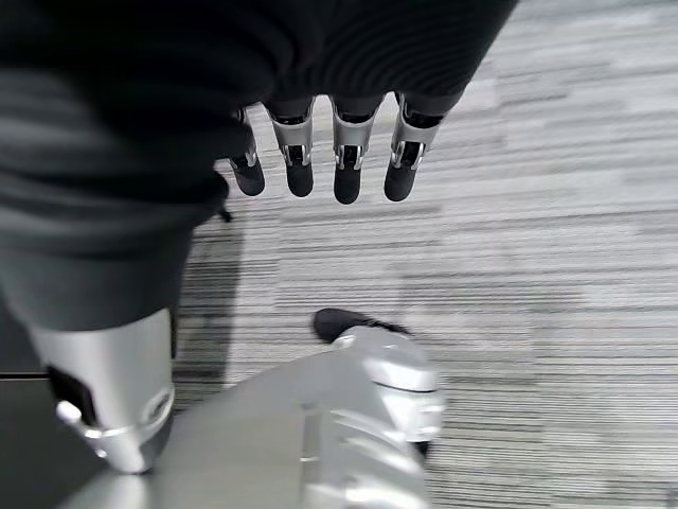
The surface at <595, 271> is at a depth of 56.6 cm.
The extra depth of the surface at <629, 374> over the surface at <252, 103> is 44.5 cm.
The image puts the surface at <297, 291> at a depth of 65.5 cm.
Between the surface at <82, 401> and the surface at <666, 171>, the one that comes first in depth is the surface at <82, 401>.
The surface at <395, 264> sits 63.2 cm from the camera.
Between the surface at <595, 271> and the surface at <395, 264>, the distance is 32.8 cm.
